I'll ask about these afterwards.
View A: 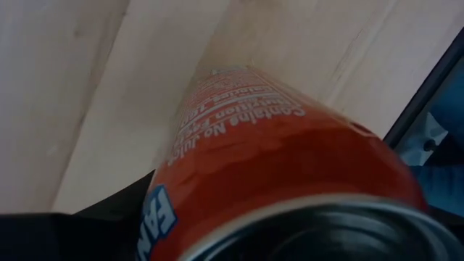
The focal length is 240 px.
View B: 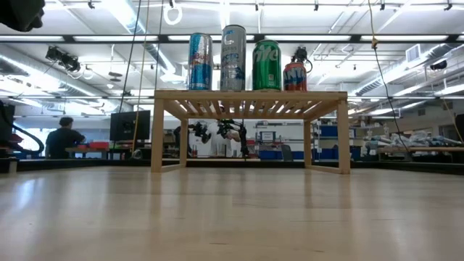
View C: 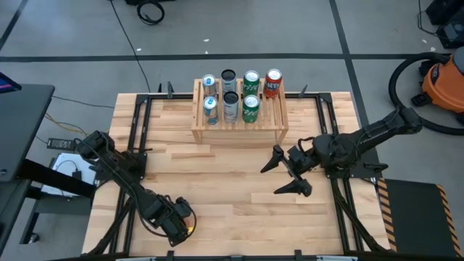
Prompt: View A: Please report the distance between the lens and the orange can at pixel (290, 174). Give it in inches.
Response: It's roughly 2 inches from the lens.

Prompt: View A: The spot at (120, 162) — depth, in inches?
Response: 6 inches from the camera.

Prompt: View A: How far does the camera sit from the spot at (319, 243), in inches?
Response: It's roughly 2 inches from the lens.

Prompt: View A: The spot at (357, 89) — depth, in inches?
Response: The depth is 7 inches.

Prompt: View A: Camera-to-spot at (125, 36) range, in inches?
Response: It's 5 inches away.

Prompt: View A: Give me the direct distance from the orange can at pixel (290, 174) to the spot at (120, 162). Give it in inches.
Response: Somewhere around 6 inches.

